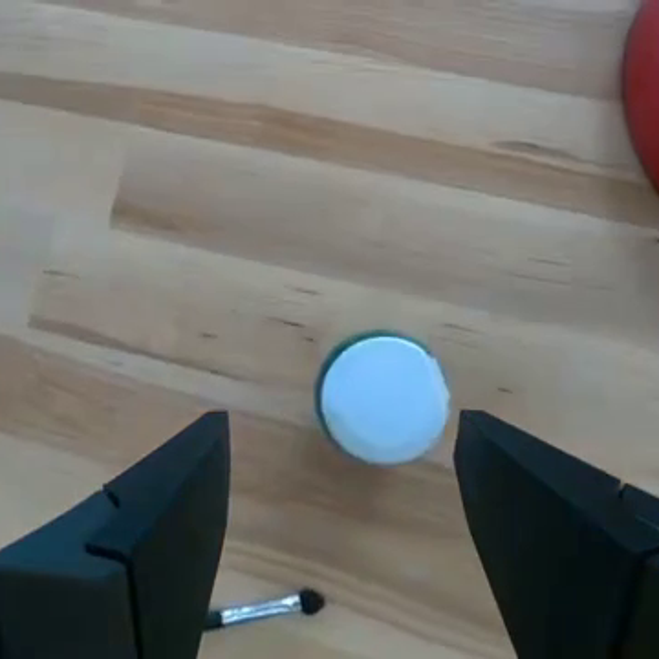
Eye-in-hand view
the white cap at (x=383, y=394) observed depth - 12.7 cm.
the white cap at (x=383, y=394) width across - 2.8 cm.
